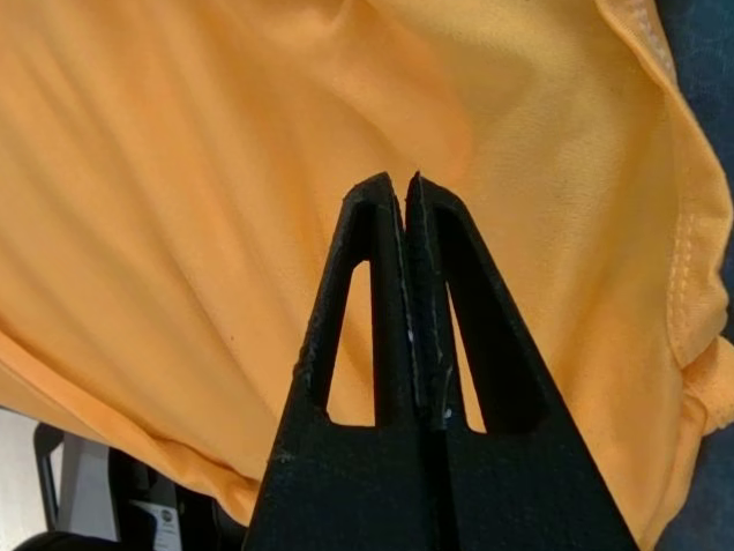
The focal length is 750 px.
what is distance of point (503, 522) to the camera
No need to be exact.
approx. 75 mm
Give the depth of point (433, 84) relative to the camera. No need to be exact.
approx. 189 mm
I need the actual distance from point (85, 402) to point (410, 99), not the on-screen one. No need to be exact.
approx. 182 mm
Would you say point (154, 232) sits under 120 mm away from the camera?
no
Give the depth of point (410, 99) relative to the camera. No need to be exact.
approx. 194 mm
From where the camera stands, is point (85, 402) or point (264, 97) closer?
point (264, 97)
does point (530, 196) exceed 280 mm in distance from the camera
no
